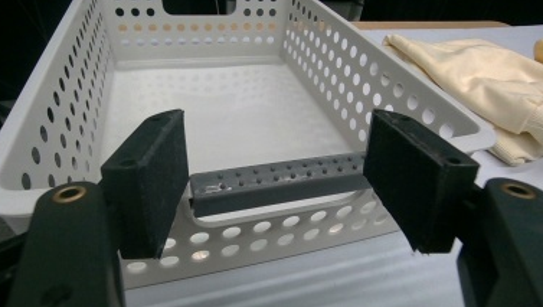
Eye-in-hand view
Find the distance between the spot at pixel (320, 227) and the camera. (Unit: cm) A rough figure will do. Digits only.
17

Please tell me the depth of the spot at pixel (190, 291) as seen from the camera. (Unit: cm) A rough figure will do. Digits only.
16

distance camera the spot at pixel (373, 261)
(Unit: cm) A rough figure will do. Digits only.
18

Is the distance from the camera to the spot at pixel (278, 79) smaller than the distance from the camera to the spot at pixel (510, 203)? Write 1 for yes and 0 for no.
0

How far away from the viewer does the spot at pixel (49, 141) sit in cm? A rough figure will do. Digits only.
14

Camera-to-spot at pixel (248, 29) range in cm? A rough figure will do. Digits only.
35

How distant is the spot at pixel (190, 291) from the spot at pixel (49, 141) in cm? A rough figure will do. Digits only.
10

